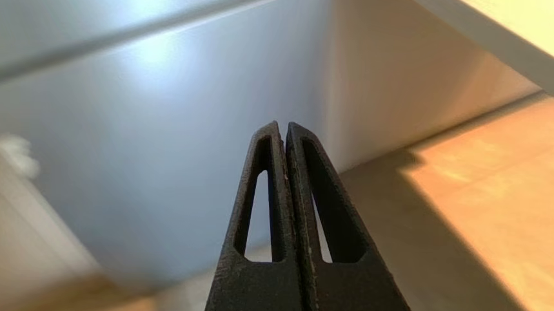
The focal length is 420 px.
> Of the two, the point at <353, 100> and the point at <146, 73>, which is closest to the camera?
The point at <146, 73>
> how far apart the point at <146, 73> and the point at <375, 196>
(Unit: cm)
90.2 cm
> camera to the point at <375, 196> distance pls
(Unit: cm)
136.5 cm
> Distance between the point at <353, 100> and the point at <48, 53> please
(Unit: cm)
71.6 cm
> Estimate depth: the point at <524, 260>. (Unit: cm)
121.0 cm
